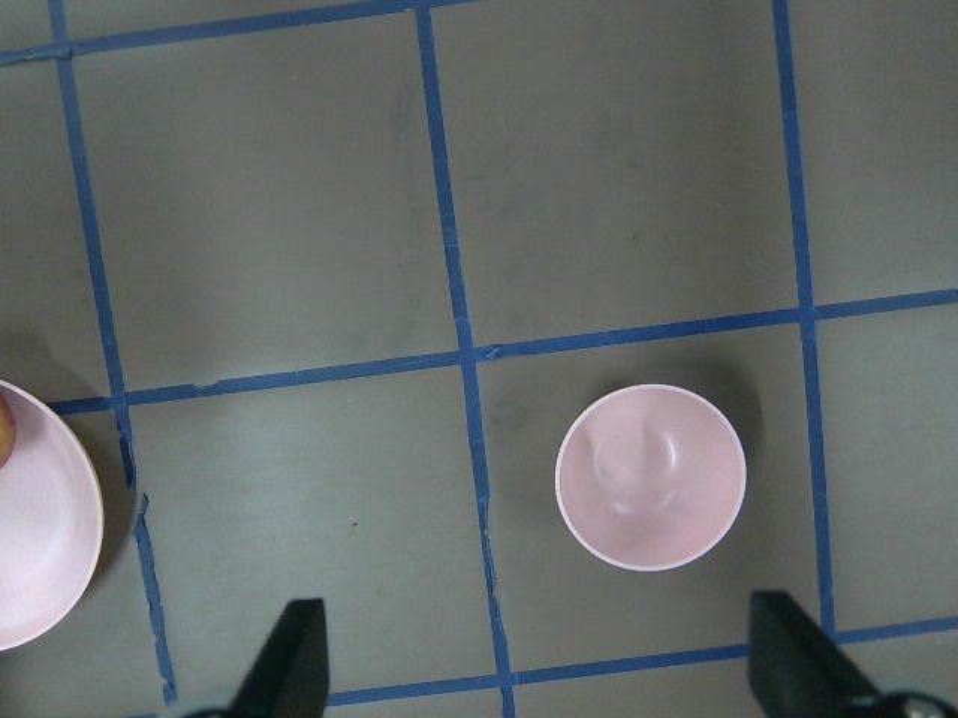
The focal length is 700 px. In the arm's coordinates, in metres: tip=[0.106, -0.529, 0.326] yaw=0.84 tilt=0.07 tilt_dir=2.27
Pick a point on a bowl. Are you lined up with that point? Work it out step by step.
Bowl: at (650, 467)
Where the gripper would land: (499, 427)
Offset right in the image ≈ 0.105 m
Offset up in the image ≈ -0.031 m
Image right, in the arm's axes = (cos(yaw), sin(yaw)) = (cos(0.84), sin(0.84)) = (0.667, 0.745)
Image up, in the arm's axes = (-sin(yaw), cos(yaw)) = (-0.745, 0.667)
Move = offset right * image right + offset up * image up = 0.105 * (0.667, 0.745) + (-0.031) * (-0.745, 0.667) = (0.093, 0.058) m
Target = tip + move = (0.106, -0.529) + (0.093, 0.058) = (0.199, -0.471) m
Distance to move = sqrt(0.093^2 + 0.058^2) = 0.110 m
Lined up (within 0.02 m)? 0.110 >= 0.02, so no
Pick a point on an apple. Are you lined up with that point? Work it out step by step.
Apple: at (8, 427)
Where the gripper would land: (499, 427)
Offset right in the image ≈ -0.327 m
Offset up in the image ≈ 0.012 m
Image right, in the arm's axes = (cos(yaw), sin(yaw)) = (cos(0.84), sin(0.84)) = (0.667, 0.745)
Image up, in the arm's axes = (-sin(yaw), cos(yaw)) = (-0.745, 0.667)
Move = offset right * image right + offset up * image up = -0.327 * (0.667, 0.745) + 0.012 * (-0.745, 0.667) = (-0.227, -0.236) m
Target = tip + move = (0.106, -0.529) + (-0.227, -0.236) = (-0.121, -0.765) m
Distance to move = sqrt((-0.227)^2 + (-0.236)^2) = 0.327 m
Lined up (within 0.02 m)? 0.327 >= 0.02, so no
